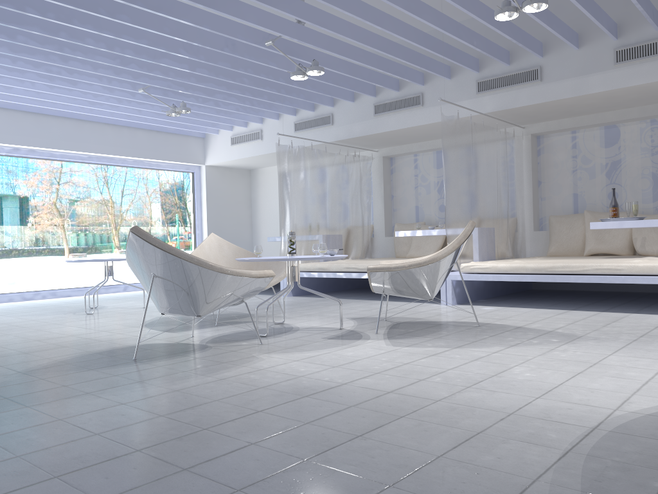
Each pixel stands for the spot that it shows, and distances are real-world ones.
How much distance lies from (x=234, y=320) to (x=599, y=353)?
2.87 meters

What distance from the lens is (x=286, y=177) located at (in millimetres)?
6953

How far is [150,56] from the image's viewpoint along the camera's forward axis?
18.2 feet

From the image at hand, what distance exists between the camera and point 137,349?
324cm

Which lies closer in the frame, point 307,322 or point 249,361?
point 249,361

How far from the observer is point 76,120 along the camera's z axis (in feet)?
25.8

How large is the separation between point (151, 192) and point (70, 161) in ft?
9.20

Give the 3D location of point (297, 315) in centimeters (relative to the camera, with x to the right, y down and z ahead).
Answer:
(-27, 60, 503)

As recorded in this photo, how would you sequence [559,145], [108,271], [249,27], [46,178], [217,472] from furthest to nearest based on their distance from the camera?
[46,178], [559,145], [108,271], [249,27], [217,472]

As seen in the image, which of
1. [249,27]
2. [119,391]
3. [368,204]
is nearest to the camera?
[119,391]

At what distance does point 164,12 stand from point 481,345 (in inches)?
136

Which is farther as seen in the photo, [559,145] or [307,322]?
[559,145]

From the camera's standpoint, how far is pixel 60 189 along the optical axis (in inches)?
371

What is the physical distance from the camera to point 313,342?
3.61 meters

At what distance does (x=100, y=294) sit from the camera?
811 cm

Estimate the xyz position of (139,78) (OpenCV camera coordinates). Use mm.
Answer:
(-2072, -1840, 6240)

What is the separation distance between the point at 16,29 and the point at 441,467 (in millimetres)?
5193

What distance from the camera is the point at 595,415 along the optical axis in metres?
1.97

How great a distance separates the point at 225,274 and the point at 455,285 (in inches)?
113

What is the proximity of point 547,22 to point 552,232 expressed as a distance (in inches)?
101

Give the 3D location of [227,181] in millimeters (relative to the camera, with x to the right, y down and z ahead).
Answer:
(-1759, -1138, 9842)

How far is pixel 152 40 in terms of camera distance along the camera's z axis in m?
5.18

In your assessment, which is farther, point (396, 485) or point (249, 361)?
point (249, 361)
